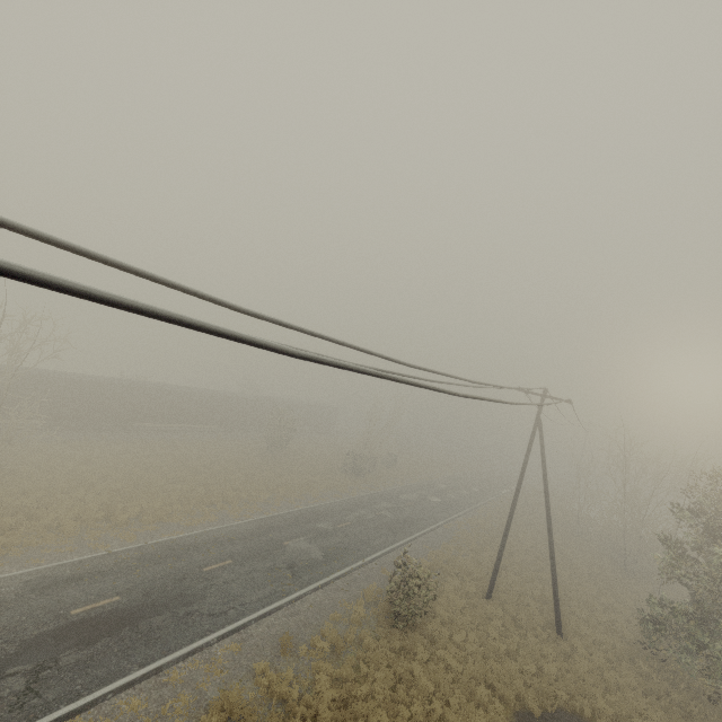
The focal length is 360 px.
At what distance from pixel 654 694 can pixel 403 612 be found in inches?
446

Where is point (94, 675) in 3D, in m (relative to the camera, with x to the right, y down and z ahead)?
(-7.87, 9.27, 10.65)

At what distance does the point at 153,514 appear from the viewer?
20.9 metres

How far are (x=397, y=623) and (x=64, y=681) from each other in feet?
38.4

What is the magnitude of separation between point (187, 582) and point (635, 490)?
1322 inches

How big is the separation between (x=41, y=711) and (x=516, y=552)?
93.9 feet

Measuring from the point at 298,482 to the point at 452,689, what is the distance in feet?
69.6

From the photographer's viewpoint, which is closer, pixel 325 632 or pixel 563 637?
pixel 325 632

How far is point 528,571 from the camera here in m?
25.3

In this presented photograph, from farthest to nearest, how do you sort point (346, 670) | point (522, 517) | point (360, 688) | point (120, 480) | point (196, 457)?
1. point (522, 517)
2. point (196, 457)
3. point (120, 480)
4. point (346, 670)
5. point (360, 688)

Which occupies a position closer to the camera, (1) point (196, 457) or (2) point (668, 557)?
(2) point (668, 557)

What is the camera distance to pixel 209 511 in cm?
2333

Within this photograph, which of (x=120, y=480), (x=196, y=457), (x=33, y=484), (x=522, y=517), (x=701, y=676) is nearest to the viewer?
(x=701, y=676)

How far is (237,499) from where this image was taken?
2647 cm

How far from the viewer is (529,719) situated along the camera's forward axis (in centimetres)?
1309

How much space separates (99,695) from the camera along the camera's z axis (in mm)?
10156

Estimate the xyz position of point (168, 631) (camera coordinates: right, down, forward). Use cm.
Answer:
(-684, 961, 1284)

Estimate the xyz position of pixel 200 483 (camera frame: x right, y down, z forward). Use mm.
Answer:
(-12197, 9287, 27391)

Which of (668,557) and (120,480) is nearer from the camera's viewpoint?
(668,557)

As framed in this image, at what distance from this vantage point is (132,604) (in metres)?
13.6

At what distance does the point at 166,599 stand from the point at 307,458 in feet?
94.0

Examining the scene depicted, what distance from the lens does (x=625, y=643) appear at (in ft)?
62.0
